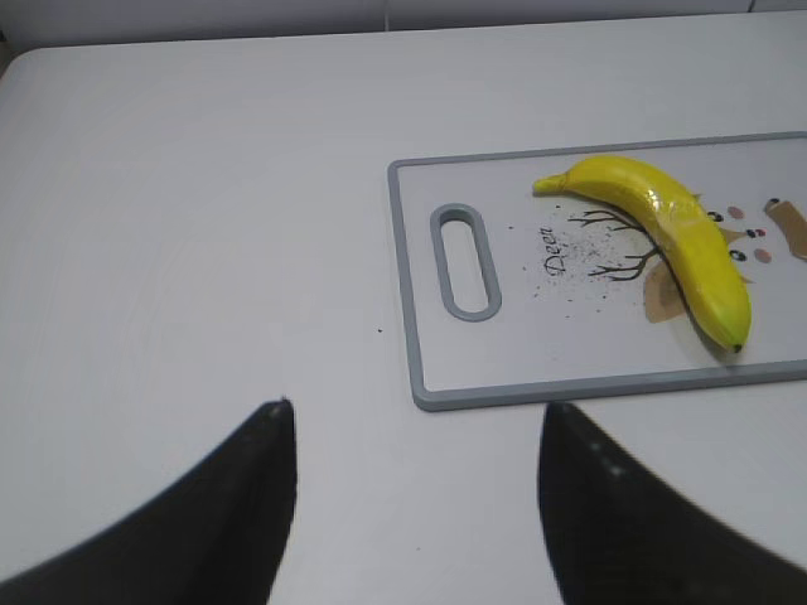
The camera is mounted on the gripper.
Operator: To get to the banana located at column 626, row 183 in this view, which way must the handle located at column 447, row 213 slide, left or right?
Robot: right
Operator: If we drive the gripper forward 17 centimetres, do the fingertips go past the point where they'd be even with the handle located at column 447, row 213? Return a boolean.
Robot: false
